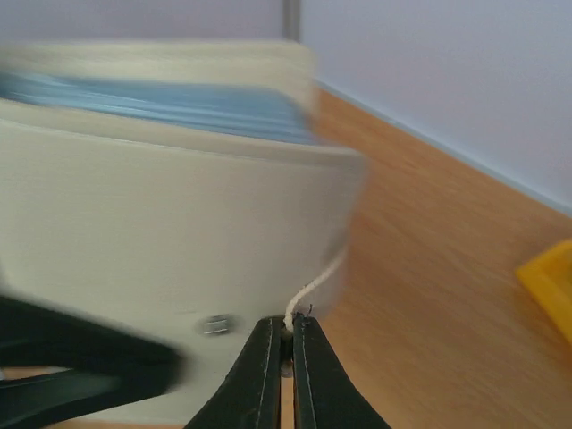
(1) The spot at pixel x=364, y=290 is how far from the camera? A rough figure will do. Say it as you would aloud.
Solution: four hundred seventy-two millimetres
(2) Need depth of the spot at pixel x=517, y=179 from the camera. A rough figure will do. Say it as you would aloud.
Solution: five hundred eighty-seven millimetres
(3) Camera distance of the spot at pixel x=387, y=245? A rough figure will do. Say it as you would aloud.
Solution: five hundred fourteen millimetres
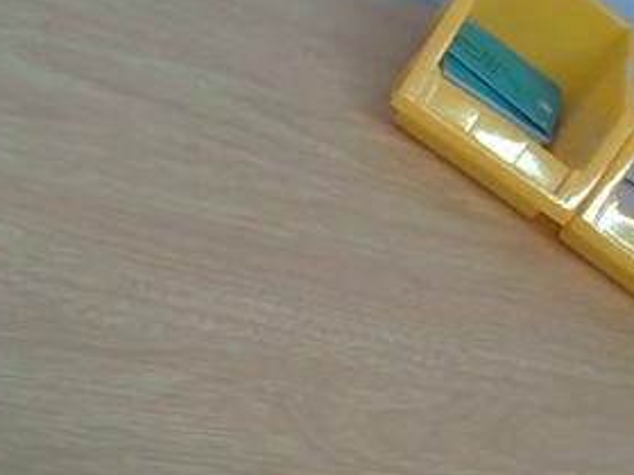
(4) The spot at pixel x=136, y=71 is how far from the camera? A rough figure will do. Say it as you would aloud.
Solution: four hundred thirty-four millimetres
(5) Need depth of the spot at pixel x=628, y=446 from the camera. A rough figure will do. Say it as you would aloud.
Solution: four hundred thirty-nine millimetres
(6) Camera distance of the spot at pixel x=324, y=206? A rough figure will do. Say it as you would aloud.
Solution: four hundred thirty-nine millimetres
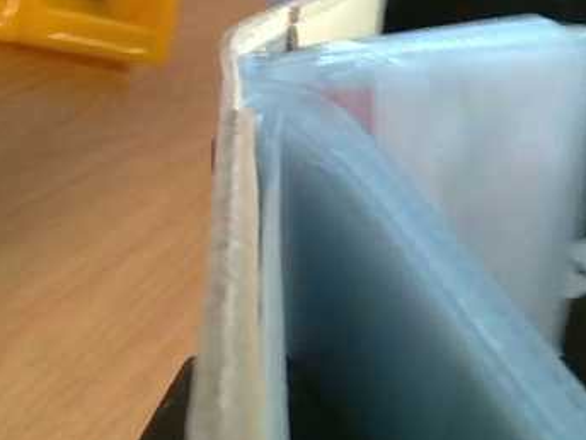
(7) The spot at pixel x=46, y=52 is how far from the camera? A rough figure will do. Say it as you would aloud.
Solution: four hundred ninety-five millimetres
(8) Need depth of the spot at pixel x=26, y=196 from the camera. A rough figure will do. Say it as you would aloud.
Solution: four hundred six millimetres
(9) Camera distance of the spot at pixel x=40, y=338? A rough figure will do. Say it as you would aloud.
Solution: three hundred fifty-nine millimetres
